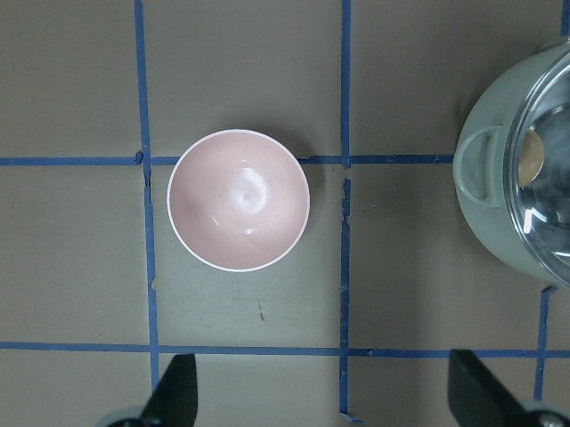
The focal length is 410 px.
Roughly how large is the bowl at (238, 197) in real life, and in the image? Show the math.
Actual size ≈ 14.8 cm
Opposite edges: (166, 201), (309, 201)
Size in pixels = 309 - 166 = 143 px
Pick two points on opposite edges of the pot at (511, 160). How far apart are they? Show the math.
Actual size ≈ 19.3 cm
Opposite edges: (511, 68), (511, 266)
Size in pixels = 266 - 68 = 198 px
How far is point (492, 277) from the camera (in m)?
0.493
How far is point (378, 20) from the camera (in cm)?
46.6
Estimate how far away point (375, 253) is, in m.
0.496
